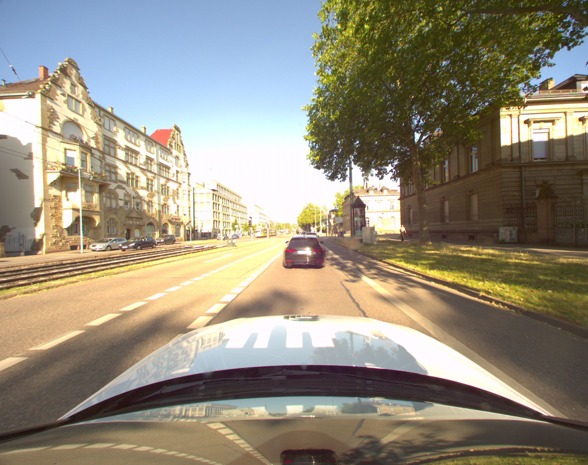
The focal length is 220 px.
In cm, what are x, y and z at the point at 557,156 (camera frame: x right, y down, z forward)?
(1797, -509, 1522)

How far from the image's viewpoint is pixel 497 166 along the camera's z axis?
1535 centimetres

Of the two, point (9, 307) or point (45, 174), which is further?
point (45, 174)

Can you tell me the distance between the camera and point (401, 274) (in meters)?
7.86

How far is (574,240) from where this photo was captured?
1148 cm

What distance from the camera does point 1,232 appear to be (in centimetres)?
2238

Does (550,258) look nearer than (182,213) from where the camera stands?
Yes

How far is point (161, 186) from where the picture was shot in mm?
41887

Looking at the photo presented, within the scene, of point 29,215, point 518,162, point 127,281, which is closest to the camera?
point 127,281

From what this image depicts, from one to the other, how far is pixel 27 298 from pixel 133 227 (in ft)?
115

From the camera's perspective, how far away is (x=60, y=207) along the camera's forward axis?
23.7m

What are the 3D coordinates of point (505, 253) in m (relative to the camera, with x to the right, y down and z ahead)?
(9.03, 0.96, 9.57)

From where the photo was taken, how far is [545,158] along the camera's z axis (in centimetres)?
1549

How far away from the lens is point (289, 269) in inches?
359

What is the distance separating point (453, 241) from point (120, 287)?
22.2 metres

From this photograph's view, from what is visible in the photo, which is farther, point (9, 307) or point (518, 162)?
point (518, 162)

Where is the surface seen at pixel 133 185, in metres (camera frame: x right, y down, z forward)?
(-25.96, -7.15, 34.62)

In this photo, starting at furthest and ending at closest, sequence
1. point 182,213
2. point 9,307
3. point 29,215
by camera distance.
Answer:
point 182,213 > point 29,215 > point 9,307

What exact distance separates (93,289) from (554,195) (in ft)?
69.8

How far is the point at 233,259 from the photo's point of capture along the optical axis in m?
12.7

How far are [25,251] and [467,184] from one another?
42384 mm

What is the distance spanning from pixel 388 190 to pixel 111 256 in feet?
189

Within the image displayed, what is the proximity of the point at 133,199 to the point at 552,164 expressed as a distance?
47167 mm
